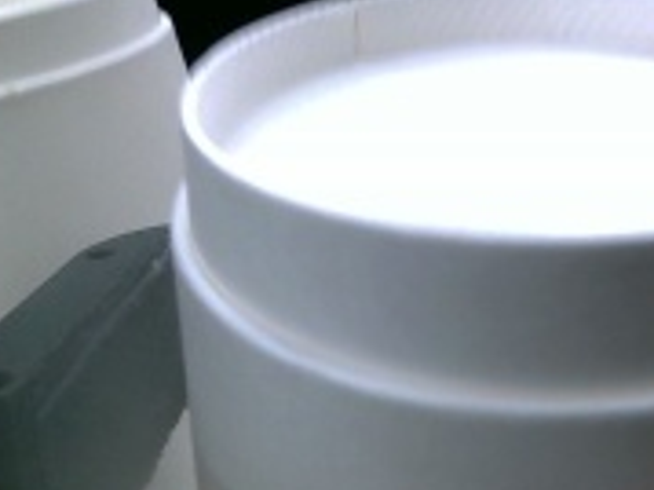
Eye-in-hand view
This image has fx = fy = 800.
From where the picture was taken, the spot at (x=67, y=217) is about 5.3 in away.
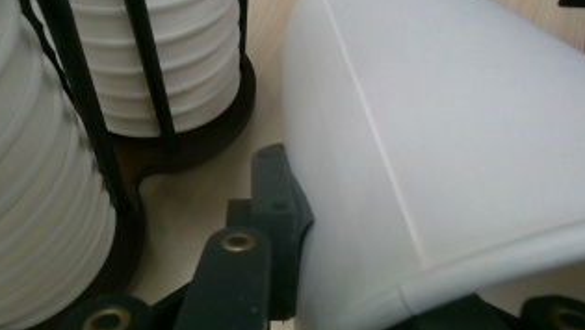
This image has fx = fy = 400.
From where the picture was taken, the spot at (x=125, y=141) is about 7.4 in away.
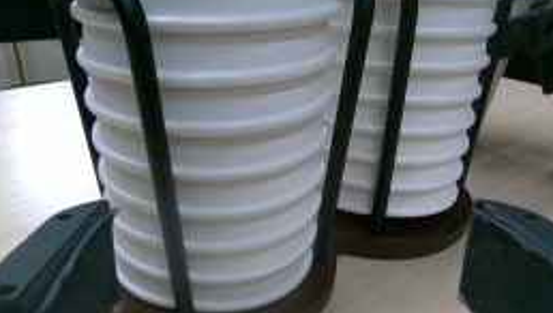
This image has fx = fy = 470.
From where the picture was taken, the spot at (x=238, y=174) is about 5.6 in away.
